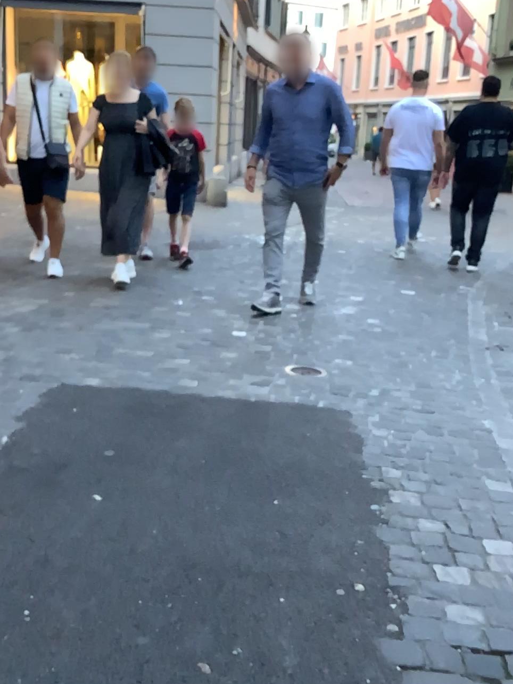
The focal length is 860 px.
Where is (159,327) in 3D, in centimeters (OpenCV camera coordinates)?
(-55, -8, 486)

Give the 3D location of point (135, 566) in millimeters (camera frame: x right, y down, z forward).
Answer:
(-319, 596, 2271)

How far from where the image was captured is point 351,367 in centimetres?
432

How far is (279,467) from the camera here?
302 centimetres

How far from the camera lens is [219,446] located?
10.4 ft

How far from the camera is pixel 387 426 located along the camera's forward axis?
3.52m

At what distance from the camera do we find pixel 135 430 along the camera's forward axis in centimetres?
327

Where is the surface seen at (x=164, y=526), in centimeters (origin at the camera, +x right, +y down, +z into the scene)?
(-27, 54, 251)

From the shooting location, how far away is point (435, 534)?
2608 mm

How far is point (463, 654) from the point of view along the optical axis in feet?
6.60

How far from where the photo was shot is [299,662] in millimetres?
1926

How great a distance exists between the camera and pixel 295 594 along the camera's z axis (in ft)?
7.23

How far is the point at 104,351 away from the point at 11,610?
2377 millimetres
